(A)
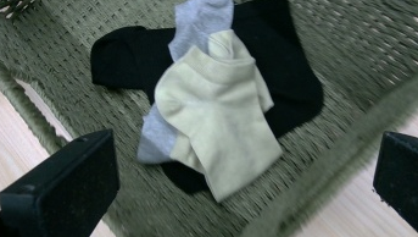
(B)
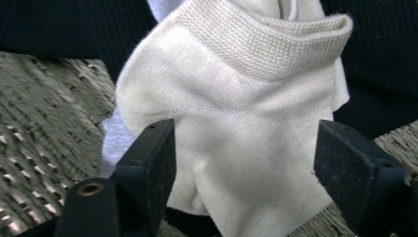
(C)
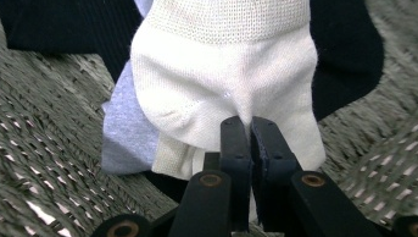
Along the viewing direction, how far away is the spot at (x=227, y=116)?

Around 12.0 centimetres

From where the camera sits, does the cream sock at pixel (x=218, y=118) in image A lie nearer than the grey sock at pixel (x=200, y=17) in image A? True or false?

True

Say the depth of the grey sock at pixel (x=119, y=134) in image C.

Around 16.5 centimetres

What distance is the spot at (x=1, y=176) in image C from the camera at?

Around 13.5 centimetres

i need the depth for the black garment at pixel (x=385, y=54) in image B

Around 13.8 centimetres

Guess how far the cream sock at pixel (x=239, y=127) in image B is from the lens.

Around 12.0 centimetres

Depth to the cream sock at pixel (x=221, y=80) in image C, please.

Around 10.8 centimetres

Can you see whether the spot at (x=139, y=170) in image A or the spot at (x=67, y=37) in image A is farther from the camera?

The spot at (x=67, y=37) in image A

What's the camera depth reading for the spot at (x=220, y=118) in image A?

Around 24.7 centimetres

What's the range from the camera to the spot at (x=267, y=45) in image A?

Around 28.4 centimetres

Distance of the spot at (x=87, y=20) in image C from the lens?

Around 17.2 centimetres

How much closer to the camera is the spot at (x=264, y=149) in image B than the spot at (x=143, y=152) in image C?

4.3 centimetres

